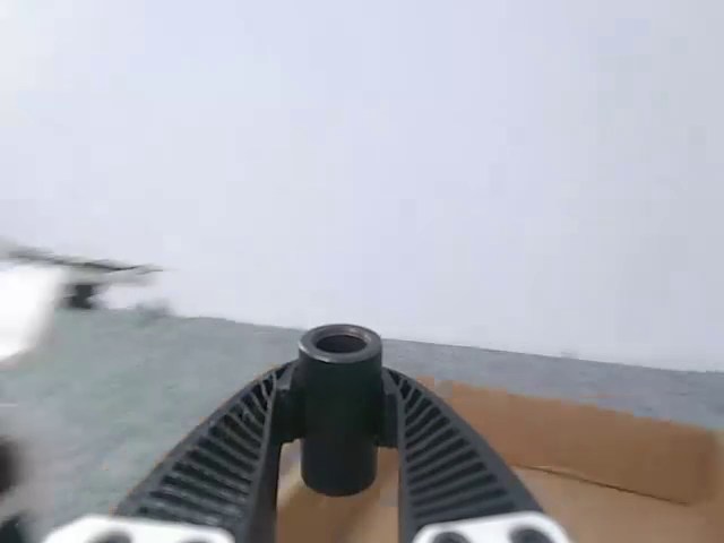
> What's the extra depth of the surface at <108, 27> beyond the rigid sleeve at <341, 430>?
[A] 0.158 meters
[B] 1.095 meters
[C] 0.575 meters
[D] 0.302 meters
D
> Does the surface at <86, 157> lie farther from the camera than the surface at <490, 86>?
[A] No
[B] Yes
B
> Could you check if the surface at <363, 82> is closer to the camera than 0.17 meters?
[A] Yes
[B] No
B
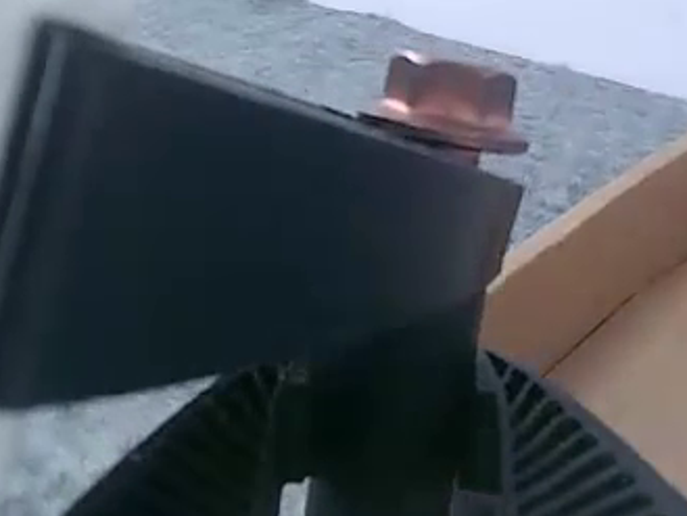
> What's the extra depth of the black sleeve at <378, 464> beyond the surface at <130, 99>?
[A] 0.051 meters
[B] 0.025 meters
A
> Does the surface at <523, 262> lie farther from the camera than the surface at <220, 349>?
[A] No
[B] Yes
B
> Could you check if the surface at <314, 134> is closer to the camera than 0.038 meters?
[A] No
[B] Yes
A
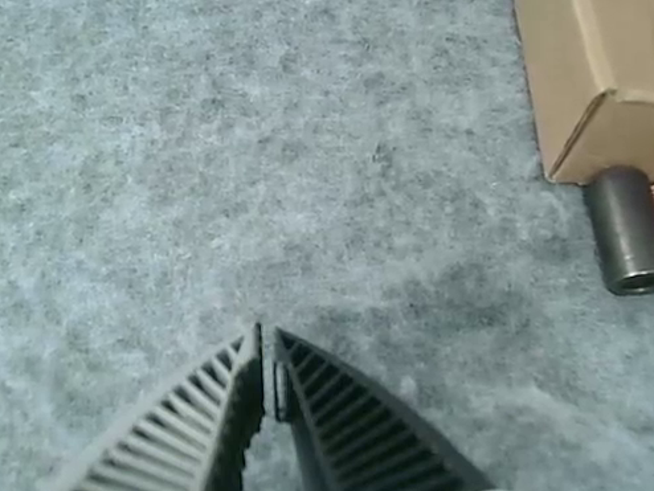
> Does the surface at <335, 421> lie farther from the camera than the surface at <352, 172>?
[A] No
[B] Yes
A
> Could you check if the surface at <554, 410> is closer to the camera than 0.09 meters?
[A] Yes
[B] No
B
